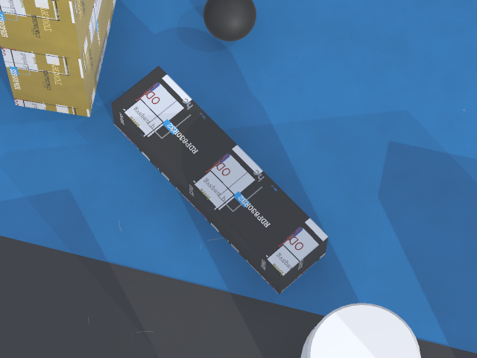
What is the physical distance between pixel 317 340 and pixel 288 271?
0.359 ft

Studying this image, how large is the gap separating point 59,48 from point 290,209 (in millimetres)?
195

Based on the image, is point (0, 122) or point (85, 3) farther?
point (0, 122)

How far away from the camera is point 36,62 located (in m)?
1.119

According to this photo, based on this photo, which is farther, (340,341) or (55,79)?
(55,79)

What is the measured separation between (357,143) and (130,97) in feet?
0.560

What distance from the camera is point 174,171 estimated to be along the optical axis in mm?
1140

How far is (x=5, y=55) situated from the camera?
43.98 inches

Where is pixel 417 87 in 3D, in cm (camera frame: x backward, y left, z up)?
(-120.4, -13.3, 6.8)

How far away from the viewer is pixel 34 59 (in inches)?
43.89

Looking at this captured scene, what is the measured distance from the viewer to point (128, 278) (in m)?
1.141

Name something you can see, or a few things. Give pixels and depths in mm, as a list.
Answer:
- ball (229, 19): 1183 mm

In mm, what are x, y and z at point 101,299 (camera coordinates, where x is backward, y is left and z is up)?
(-1134, 96, -85)

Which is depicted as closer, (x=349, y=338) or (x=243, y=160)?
(x=349, y=338)

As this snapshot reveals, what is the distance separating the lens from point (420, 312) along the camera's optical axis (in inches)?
44.69

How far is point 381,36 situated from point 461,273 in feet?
0.641

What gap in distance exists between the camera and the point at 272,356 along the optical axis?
3.676 ft

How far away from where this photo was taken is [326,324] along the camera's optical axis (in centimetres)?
100.9
